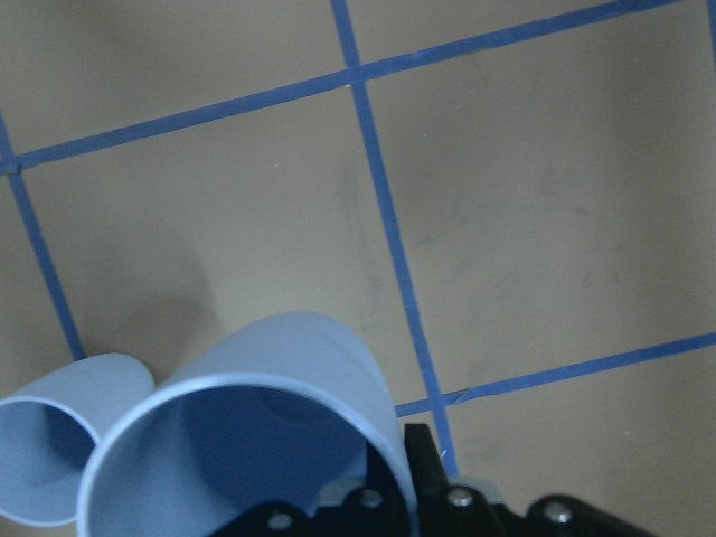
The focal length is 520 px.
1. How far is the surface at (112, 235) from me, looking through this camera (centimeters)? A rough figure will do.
36cm
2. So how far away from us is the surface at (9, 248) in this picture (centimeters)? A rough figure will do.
36cm
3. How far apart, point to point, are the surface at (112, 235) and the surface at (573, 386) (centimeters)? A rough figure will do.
34cm
